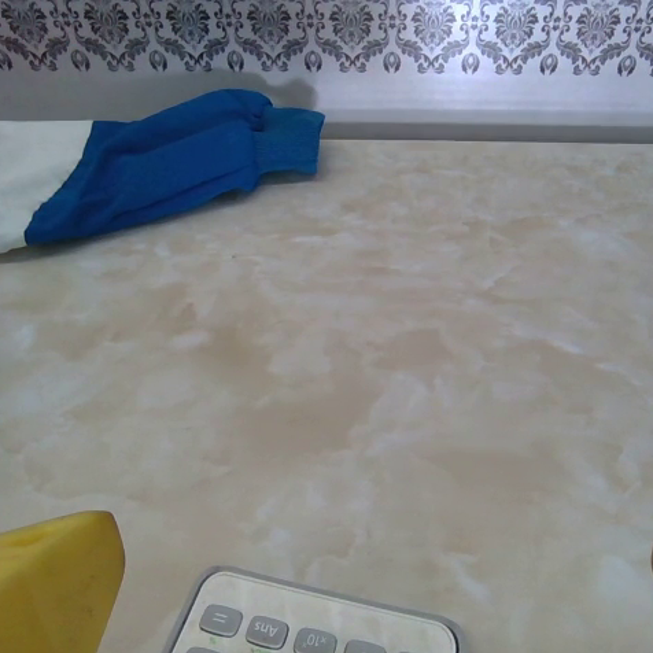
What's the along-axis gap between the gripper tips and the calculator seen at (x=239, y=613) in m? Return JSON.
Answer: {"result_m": 0.035}
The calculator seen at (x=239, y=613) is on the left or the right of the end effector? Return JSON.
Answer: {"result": "left"}
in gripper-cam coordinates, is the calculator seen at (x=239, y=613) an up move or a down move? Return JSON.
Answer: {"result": "down"}
